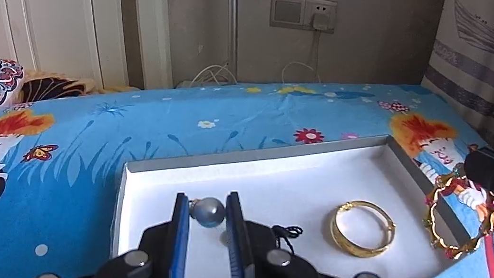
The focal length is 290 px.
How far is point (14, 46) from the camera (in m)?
0.777
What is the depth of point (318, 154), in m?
0.291
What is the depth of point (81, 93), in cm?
69.9
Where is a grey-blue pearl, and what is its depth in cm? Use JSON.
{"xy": [208, 212], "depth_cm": 12.1}
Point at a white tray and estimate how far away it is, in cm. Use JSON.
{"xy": [405, 160], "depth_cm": 26.7}
